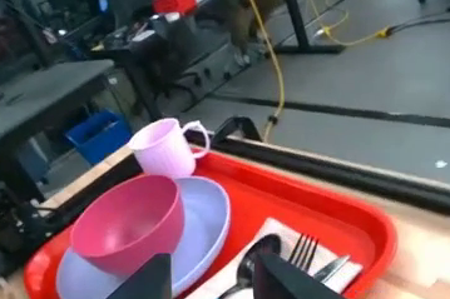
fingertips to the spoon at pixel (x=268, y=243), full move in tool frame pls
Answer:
Right 3.6in, down 5.7in, forward 11.7in.
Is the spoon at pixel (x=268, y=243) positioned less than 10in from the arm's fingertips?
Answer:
No.
